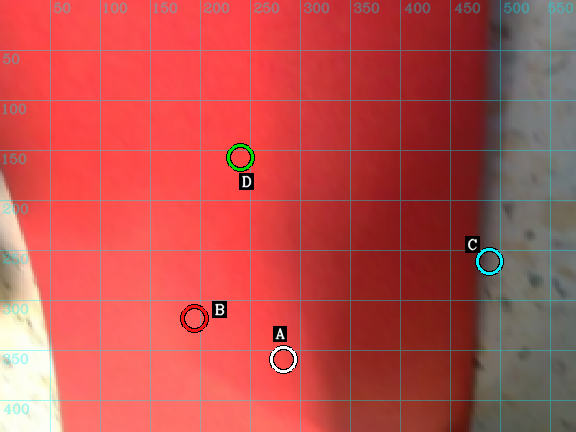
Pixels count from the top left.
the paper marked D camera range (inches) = 3.7
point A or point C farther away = point A
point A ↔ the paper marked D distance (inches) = 1.3
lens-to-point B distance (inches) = 4.4
